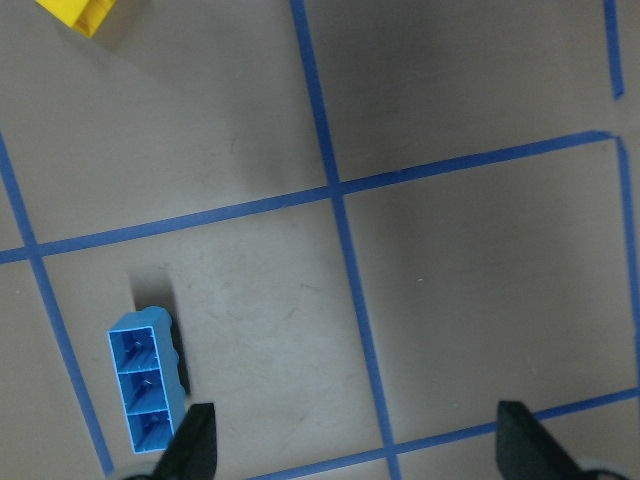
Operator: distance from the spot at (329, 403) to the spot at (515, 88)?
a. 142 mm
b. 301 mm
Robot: b
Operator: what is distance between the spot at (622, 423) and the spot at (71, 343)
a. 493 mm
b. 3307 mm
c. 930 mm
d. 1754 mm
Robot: a
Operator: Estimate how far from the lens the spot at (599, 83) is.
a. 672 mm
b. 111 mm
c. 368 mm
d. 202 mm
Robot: c
